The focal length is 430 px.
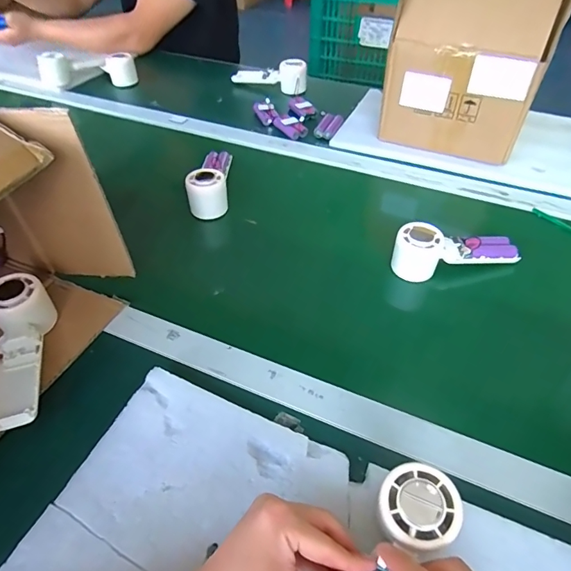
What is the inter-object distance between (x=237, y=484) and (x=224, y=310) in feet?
2.075

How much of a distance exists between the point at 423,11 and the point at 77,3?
3.373ft

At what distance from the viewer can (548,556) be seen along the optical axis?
327mm

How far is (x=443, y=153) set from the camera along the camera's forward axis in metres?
0.717

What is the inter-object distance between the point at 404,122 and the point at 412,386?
0.540 meters

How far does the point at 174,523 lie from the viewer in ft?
1.135

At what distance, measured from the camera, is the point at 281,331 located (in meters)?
0.976

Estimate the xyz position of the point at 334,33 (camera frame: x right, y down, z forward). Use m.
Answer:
(0.165, -0.848, 1.454)

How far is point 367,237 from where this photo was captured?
0.912 meters

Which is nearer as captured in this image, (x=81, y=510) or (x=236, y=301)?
(x=81, y=510)

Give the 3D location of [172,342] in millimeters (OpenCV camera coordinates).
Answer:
(-125, 63, 476)

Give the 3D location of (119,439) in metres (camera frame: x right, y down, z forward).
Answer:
(-0.150, 0.138, 0.389)

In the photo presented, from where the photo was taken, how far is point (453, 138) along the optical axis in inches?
27.71

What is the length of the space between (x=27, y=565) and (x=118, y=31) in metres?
1.088

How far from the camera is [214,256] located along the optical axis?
95.7 cm

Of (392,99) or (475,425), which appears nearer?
(392,99)

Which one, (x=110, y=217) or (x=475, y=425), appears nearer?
(x=110, y=217)

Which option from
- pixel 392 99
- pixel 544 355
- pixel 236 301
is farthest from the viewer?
pixel 236 301

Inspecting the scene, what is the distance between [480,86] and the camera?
64.0cm

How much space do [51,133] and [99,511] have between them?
12.99 inches

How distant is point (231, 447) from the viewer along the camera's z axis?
0.388m

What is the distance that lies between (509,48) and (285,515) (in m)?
0.666

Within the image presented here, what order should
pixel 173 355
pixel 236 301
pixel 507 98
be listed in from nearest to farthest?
1. pixel 173 355
2. pixel 507 98
3. pixel 236 301
